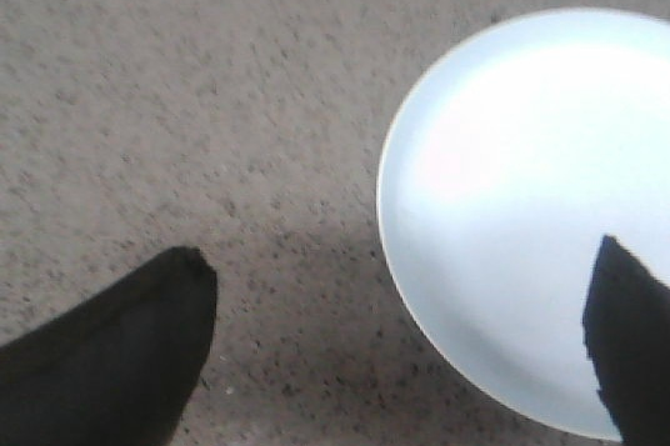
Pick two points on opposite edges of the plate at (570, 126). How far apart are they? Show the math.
Physical size ≈ 18.1 cm
Edges: (588, 9), (588, 435)
Size in the image = 435 - 9 = 426 px
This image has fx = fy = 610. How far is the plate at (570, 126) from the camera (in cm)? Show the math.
Distance = focal length · physical size / size in the image = 610 · 18.1 / 426 = 25.9 cm
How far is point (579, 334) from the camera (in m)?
0.245
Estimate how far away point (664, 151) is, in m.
0.276
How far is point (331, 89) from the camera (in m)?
0.290
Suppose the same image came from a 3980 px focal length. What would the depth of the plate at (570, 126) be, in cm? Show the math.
Distance = focal length · physical size / size in the image = 3980 · 18.1 / 426 = 169.1 cm
